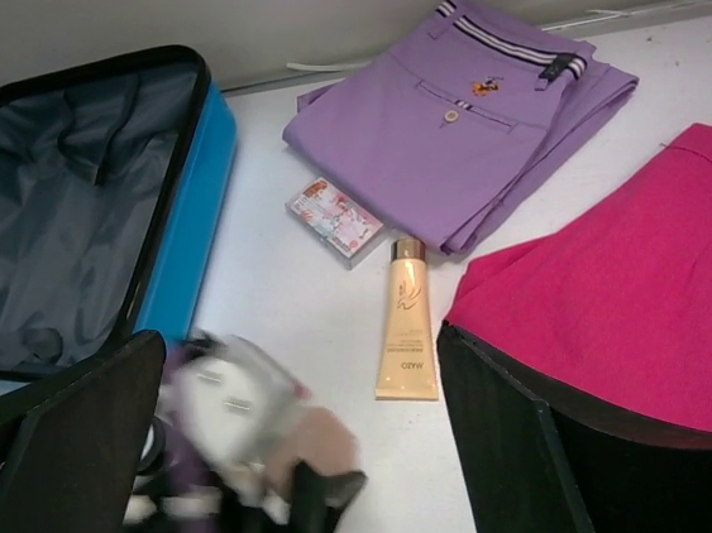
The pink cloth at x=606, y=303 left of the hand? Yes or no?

no

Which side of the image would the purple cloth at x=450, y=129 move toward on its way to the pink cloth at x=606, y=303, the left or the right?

right

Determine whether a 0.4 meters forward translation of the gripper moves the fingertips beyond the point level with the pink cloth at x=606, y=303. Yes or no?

yes

